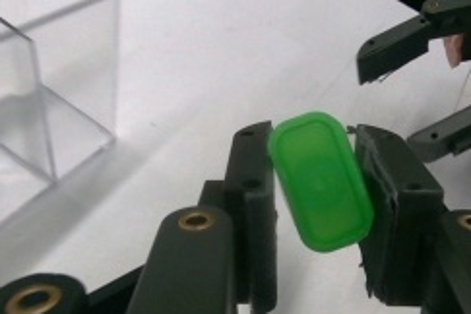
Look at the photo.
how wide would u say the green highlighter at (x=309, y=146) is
17 millimeters.
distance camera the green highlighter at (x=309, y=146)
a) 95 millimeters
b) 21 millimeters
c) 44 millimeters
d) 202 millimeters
a
